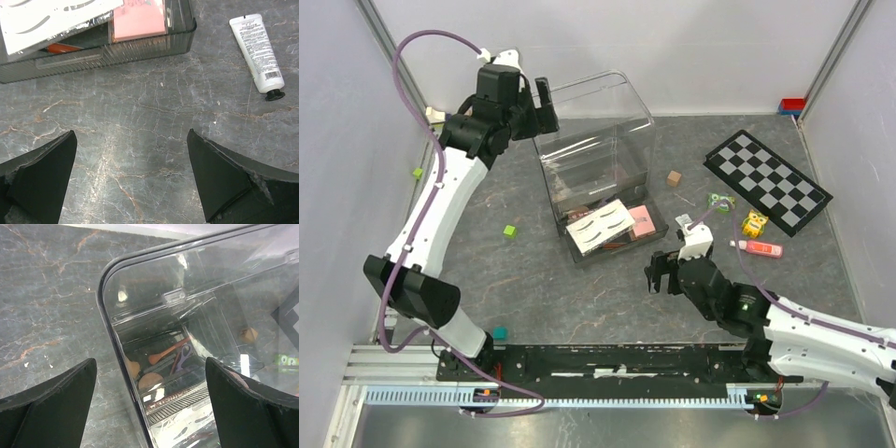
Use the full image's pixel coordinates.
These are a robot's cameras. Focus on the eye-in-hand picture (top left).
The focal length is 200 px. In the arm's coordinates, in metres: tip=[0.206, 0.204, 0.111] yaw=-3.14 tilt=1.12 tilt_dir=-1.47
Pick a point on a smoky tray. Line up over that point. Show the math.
Smoky tray: at (76, 58)
Spot straight below the gripper: (149, 144)
Offset right in the image ≈ -0.057 m
Offset up in the image ≈ 0.076 m
Image right, in the arm's axes = (cos(yaw), sin(yaw)) = (cos(-3.14), sin(-3.14)) = (-1.000, -0.002)
Image up, in the arm's axes = (-sin(yaw), cos(yaw)) = (0.002, -1.000)
Move = offset right * image right + offset up * image up = -0.057 * (-1.000, -0.002) + 0.076 * (0.002, -1.000) = (0.057, -0.076) m
Target = tip + move = (0.206, 0.204) + (0.057, -0.076) = (0.263, 0.128) m
Distance to move = sqrt(0.057^2 + (-0.076)^2) = 0.095 m
Lined up before moving (within 0.02 m)? 0.095 >= 0.02, so no
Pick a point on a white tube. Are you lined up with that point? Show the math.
White tube: at (258, 49)
Spot straight below the gripper: (149, 144)
Offset right in the image ≈ 0.130 m
Offset up in the image ≈ 0.106 m
Image right, in the arm's axes = (cos(yaw), sin(yaw)) = (cos(-3.14), sin(-3.14)) = (-1.000, -0.002)
Image up, in the arm's axes = (-sin(yaw), cos(yaw)) = (0.002, -1.000)
Move = offset right * image right + offset up * image up = 0.130 * (-1.000, -0.002) + 0.106 * (0.002, -1.000) = (-0.130, -0.106) m
Target = tip + move = (0.206, 0.204) + (-0.130, -0.106) = (0.076, 0.098) m
Distance to move = sqrt((-0.130)^2 + (-0.106)^2) = 0.168 m
Lined up (within 0.02 m)? 0.168 >= 0.02, so no
